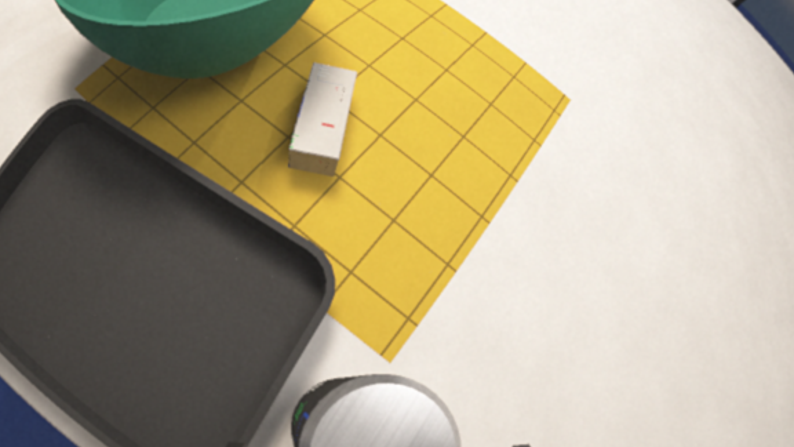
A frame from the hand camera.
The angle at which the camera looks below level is 65 deg.
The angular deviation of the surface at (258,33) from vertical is 16 deg.
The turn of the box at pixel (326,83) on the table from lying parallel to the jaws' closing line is 83 deg.
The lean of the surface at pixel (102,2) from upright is 29 deg.
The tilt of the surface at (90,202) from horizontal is 0 deg.
